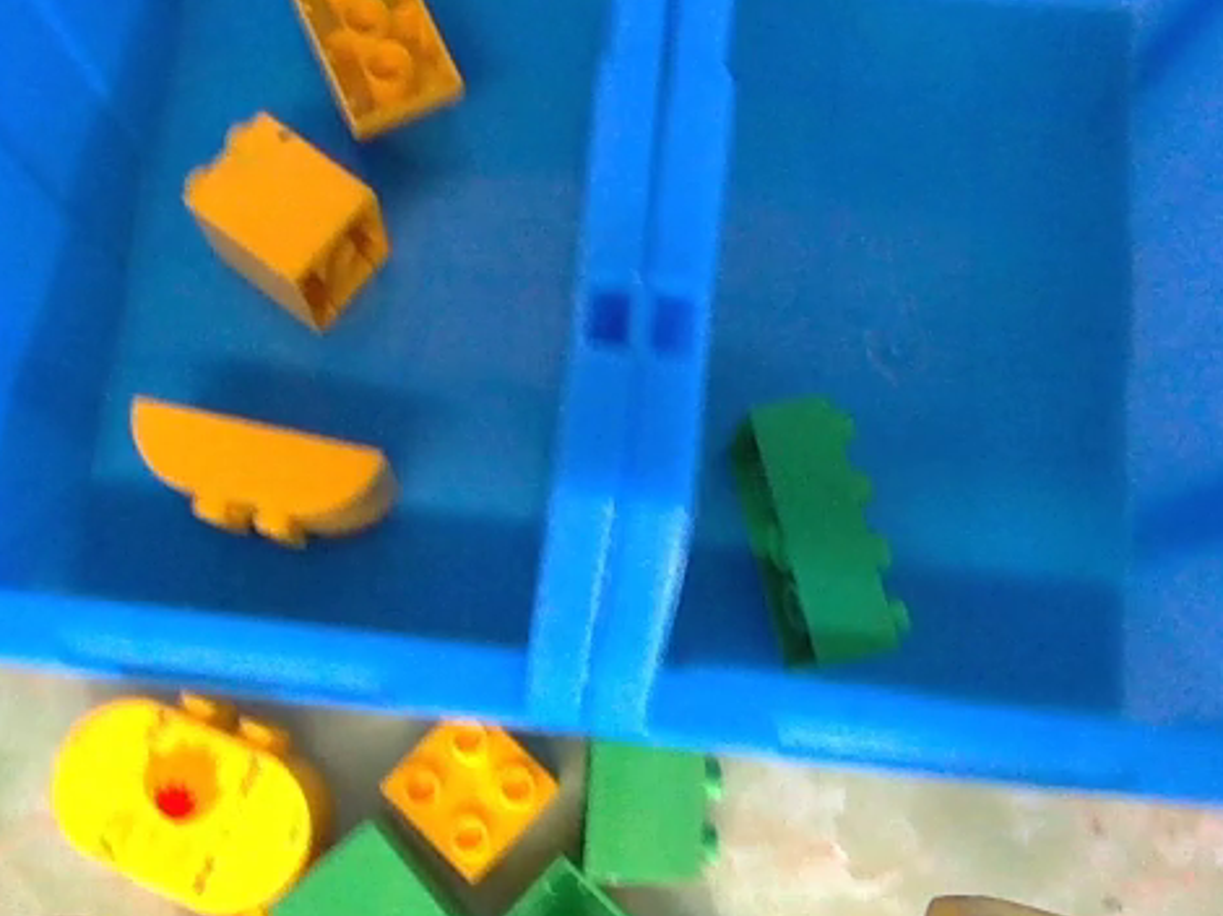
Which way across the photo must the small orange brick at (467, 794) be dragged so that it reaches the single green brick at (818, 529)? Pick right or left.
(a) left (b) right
(b) right
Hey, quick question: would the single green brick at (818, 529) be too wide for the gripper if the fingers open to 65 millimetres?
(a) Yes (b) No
(b) No
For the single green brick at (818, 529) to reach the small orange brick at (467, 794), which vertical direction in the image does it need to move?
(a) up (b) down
(b) down
